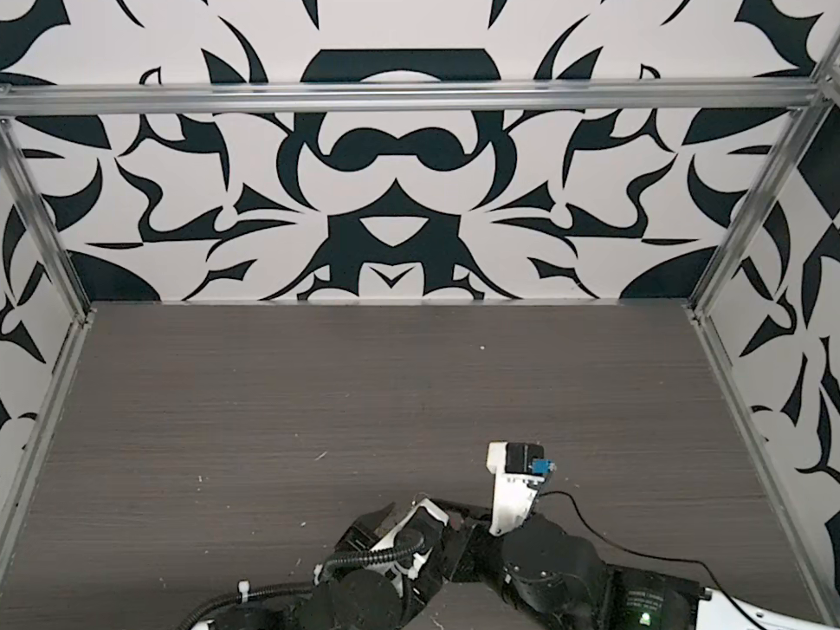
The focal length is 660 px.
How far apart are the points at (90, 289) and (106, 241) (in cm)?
13.9
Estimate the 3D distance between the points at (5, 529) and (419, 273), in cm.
80.9
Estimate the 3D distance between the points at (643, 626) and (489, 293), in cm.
82.9
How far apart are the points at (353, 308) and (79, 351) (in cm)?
51.3
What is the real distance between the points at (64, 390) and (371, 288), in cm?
58.6
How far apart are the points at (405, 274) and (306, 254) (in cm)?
18.9
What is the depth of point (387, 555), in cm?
46.3
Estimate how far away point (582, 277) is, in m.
1.25
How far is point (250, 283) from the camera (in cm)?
124.1
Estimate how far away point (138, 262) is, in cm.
120.8
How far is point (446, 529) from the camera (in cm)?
69.3
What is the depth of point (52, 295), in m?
1.21
